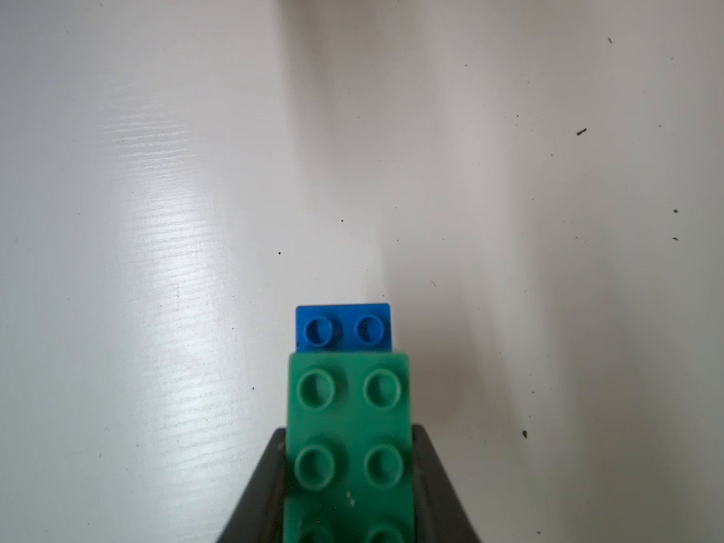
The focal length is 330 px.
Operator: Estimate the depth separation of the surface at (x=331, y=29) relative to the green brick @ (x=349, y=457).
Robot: 14.4 centimeters
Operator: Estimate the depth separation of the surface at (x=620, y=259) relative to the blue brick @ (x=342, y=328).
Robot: 13.2 centimeters
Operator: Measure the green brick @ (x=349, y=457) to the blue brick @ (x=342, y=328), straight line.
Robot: 3.1 centimeters
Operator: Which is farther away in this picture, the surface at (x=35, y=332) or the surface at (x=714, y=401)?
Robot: the surface at (x=714, y=401)
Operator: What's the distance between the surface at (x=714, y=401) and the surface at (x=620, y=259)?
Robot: 9.8 centimeters
